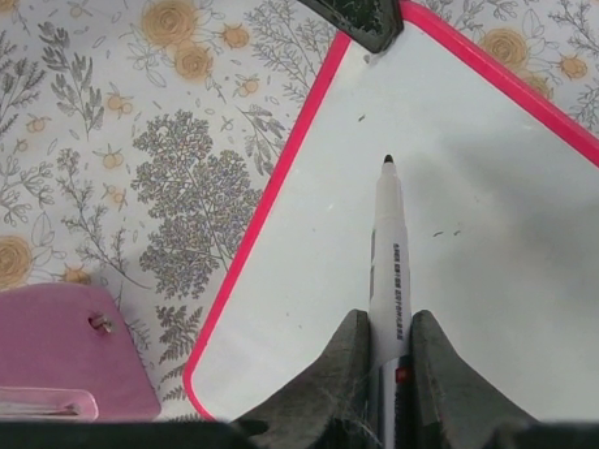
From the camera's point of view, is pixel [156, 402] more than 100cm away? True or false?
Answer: False.
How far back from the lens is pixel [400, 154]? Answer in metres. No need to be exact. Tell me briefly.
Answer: Looking through the camera, pixel [400, 154] is about 0.20m away.
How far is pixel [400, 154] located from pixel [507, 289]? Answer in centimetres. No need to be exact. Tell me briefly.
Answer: The Euclidean distance from pixel [400, 154] to pixel [507, 289] measures 6cm.
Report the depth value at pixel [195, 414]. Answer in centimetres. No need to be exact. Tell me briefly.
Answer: From where the picture was taken, pixel [195, 414] is about 40cm away.
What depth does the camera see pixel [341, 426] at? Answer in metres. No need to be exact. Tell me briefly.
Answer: From where the picture was taken, pixel [341, 426] is about 0.08m away.
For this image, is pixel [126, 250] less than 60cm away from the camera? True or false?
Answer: True.
